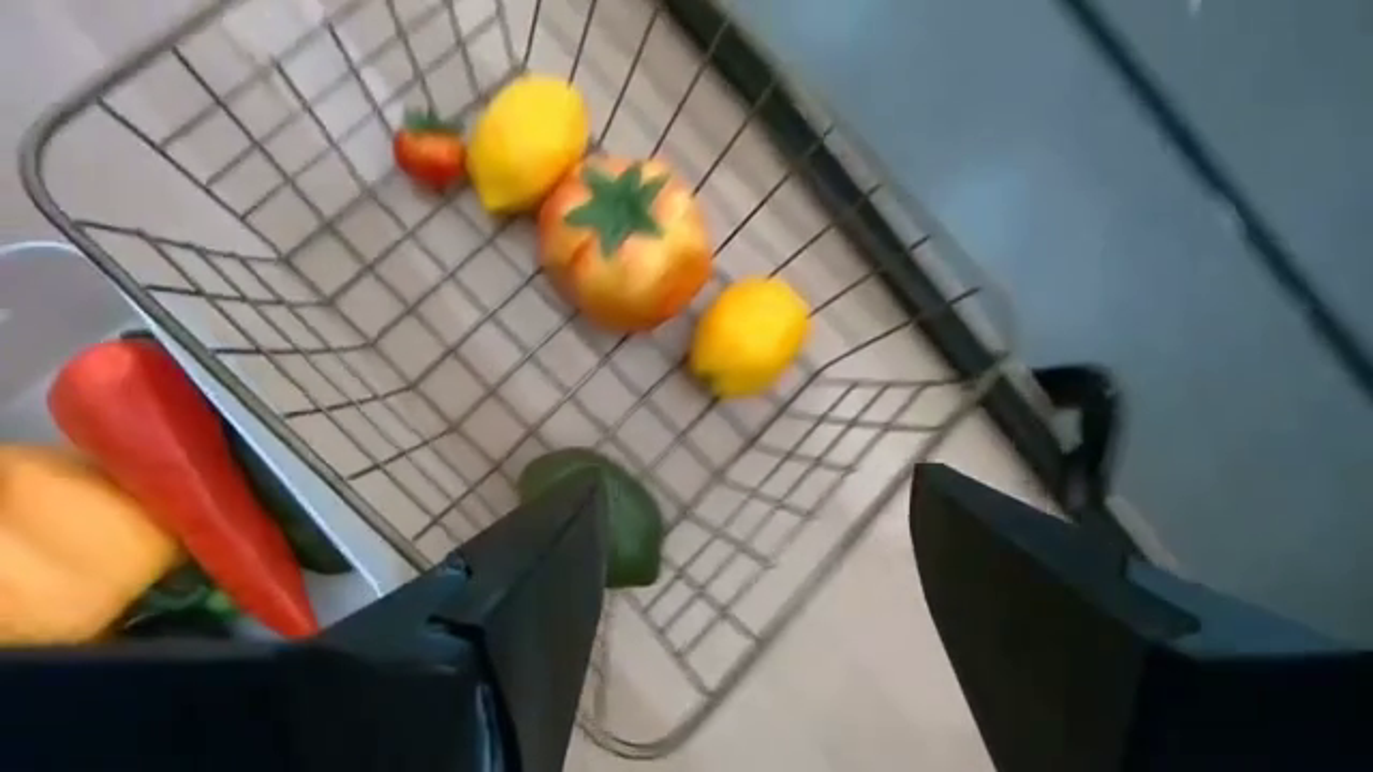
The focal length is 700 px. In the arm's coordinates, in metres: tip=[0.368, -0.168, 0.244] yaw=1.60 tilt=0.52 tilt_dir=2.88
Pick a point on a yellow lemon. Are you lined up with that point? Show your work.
Yellow lemon: pixel (756, 322)
Spot straight below the gripper: (633, 494)
Error right in the image ≈ 0.053 m
Error up in the image ≈ 0.078 m
Image right, in the arm's axes = (cos(yaw), sin(yaw)) = (cos(1.60), sin(1.60)) = (-0.029, 1.000)
Image up, in the arm's axes = (-sin(yaw), cos(yaw)) = (-1.000, -0.029)
Move = error right × image right + error up × image up = 0.053 × (-0.029, 1.000) + 0.078 × (-1.000, -0.029) = (-0.080, 0.051) m
Target = tip + move = (0.368, -0.168) + (-0.080, 0.051) = (0.288, -0.117) m
Distance to move = √((-0.080)² + 0.051²) = 0.095 m
Lined up (within 0.02 m)? 0.095 ≥ 0.02, so no
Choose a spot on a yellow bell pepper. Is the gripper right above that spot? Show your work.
Yellow bell pepper: pixel (89, 554)
Spot straight below the gripper: (633, 494)
Error right in the image ≈ -0.195 m
Error up in the image ≈ -0.022 m
Image right, in the arm's axes = (cos(yaw), sin(yaw)) = (cos(1.60), sin(1.60)) = (-0.029, 1.000)
Image up, in the arm's axes = (-sin(yaw), cos(yaw)) = (-1.000, -0.029)
Move = error right × image right + error up × image up = -0.195 × (-0.029, 1.000) + (-0.022) × (-1.000, -0.029) = (0.028, -0.194) m
Target = tip + move = (0.368, -0.168) + (0.028, -0.194) = (0.396, -0.362) m
Distance to move = √(0.028² + (-0.194)²) = 0.196 m
Lined up (within 0.02 m)? 0.196 ≥ 0.02, so no
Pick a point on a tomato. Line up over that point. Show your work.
Tomato: pixel (623, 224)
Spot straight below the gripper: (633, 494)
Error right in the image ≈ -0.010 m
Error up in the image ≈ 0.114 m
Image right, in the arm's axes = (cos(yaw), sin(yaw)) = (cos(1.60), sin(1.60)) = (-0.029, 1.000)
Image up, in the arm's axes = (-sin(yaw), cos(yaw)) = (-1.000, -0.029)
Move = error right × image right + error up × image up = -0.010 × (-0.029, 1.000) + 0.114 × (-1.000, -0.029) = (-0.114, -0.013) m
Target = tip + move = (0.368, -0.168) + (-0.114, -0.013) = (0.254, -0.181) m
Distance to move = √((-0.114)² + (-0.013)²) = 0.115 m
Lined up before moving (within 0.02 m)? 0.115 ≥ 0.02, so no
